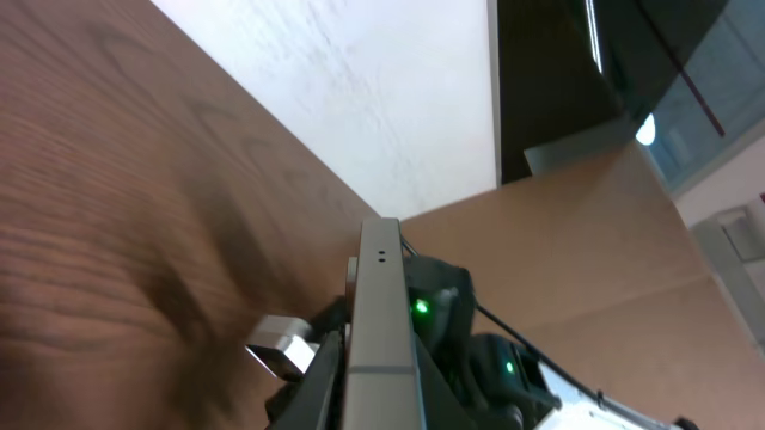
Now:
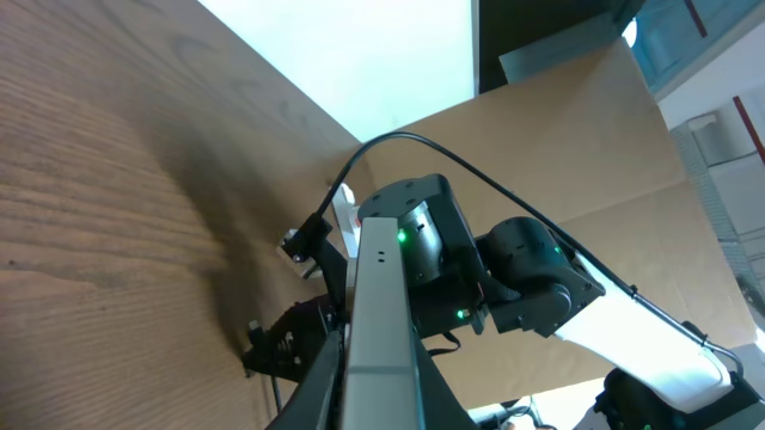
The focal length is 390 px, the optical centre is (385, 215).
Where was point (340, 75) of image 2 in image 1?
[374, 166]
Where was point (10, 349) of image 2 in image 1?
[114, 391]
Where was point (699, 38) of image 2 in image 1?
[718, 137]
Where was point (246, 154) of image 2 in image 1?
[291, 236]
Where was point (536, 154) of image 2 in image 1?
[555, 244]
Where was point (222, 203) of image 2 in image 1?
[269, 279]
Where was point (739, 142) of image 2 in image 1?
out of view
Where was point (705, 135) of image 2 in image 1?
[736, 230]
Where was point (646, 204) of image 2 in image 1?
[667, 300]
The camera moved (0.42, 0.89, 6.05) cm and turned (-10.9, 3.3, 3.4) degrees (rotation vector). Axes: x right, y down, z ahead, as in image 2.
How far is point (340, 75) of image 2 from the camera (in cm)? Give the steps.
In image 1: (374, 166)
Lens distortion: small
Corrected for the turn = (374, 166) rotated by (10.9, -3.3, -3.4) degrees = (345, 89)
Disparity in y = 89 - 75 = 14 px
Pixels from centre = 89 - 215 = -126 px
Depth = (focal length * move down - pixels from centre * move ahead) / disparity = (390 * 0.89 - (-126) * 6.05) / 14 = (347.1 - (-762.3)) / 14 = 1109.4 / 14 = 79.2 cm
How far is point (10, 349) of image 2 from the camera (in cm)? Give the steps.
In image 1: (114, 391)
Lens distortion: small
Corrected for the turn = (114, 391) rotated by (10.9, -3.3, -3.4) degrees = (108, 329)
Disparity in x = 108 - 10 = 98 px
Pixels from centre = 108 - 385 = -277 px
Depth = (focal length * move right - pixels from centre * move ahead) / disparity = (390 * 0.42 - (-277) * 6.05) / 98 = (163.8 - (-1675.85)) / 98 = 1839.65 / 98 = 18.8 cm
